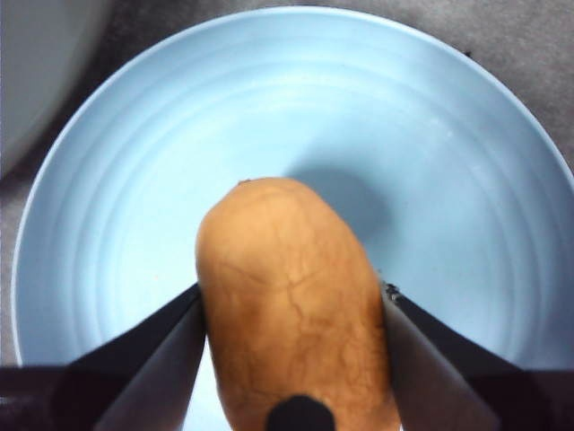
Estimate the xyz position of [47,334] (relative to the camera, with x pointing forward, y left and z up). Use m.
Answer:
(0.154, 0.093, -0.046)

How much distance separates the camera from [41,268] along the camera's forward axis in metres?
0.153

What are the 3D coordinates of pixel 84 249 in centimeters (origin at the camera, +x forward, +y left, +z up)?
(15.9, 8.2, -1.4)

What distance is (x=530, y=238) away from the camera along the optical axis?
0.460ft

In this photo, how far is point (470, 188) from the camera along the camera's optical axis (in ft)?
0.481

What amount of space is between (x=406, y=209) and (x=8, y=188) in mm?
166

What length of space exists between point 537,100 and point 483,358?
4.27 inches

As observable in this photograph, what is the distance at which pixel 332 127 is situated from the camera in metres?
0.155

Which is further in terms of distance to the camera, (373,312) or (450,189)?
(450,189)

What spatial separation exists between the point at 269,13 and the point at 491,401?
0.127m

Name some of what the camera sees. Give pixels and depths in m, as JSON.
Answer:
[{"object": "light blue plate", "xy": [135, 180], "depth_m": 0.159}, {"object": "orange-brown potato", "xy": [291, 341], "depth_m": 0.094}]

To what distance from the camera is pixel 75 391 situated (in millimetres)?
61

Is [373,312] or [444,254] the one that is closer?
[373,312]

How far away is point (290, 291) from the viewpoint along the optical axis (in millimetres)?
96

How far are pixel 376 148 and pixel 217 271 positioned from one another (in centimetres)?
8.2

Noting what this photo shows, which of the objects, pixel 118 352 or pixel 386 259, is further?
pixel 386 259

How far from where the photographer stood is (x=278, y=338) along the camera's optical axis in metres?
0.094

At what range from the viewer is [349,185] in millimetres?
156
